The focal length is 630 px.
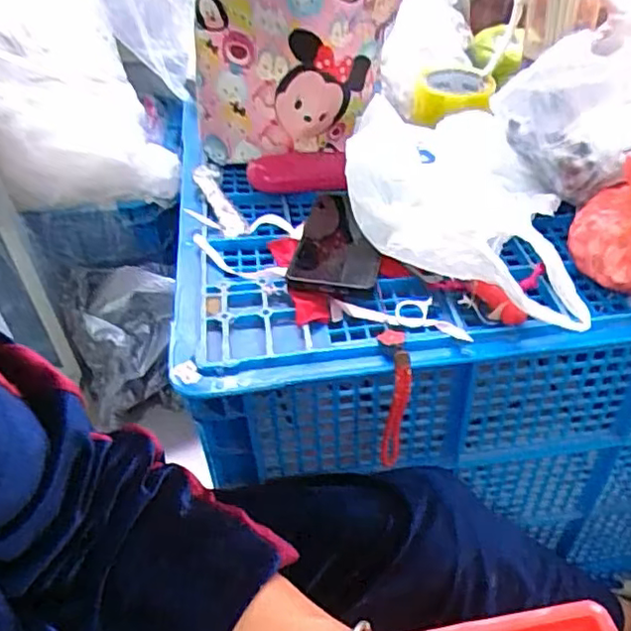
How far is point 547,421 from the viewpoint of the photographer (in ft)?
1.89

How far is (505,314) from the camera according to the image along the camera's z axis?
1.671ft

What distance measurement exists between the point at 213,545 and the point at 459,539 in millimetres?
269

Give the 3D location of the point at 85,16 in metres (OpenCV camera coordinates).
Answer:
(-0.332, -0.432, 1.012)

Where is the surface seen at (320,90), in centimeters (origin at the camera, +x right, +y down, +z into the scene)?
(0.8, -22.8, 67.8)

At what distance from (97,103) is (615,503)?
2.926 feet

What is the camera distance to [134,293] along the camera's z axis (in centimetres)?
104.0

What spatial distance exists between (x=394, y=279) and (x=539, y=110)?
198 millimetres

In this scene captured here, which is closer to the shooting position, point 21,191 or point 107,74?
point 21,191

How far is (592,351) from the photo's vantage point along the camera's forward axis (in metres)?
0.53

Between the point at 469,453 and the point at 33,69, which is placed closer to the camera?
the point at 469,453

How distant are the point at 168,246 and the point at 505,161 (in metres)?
0.63

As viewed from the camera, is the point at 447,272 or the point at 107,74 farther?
the point at 107,74

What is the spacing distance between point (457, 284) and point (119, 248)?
694 mm

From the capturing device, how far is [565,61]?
1.740 feet

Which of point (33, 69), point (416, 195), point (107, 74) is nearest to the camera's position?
point (416, 195)

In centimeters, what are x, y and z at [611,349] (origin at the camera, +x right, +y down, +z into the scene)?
(25.8, 3.0, 52.6)

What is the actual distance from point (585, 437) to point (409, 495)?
0.666ft

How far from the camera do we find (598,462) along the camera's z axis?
0.63 meters

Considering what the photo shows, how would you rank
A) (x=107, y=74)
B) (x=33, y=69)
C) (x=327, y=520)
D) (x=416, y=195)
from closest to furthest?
(x=327, y=520) → (x=416, y=195) → (x=33, y=69) → (x=107, y=74)

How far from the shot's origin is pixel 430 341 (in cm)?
50.9

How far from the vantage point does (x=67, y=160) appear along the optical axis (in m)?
0.92

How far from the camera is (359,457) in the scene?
58.0 centimetres
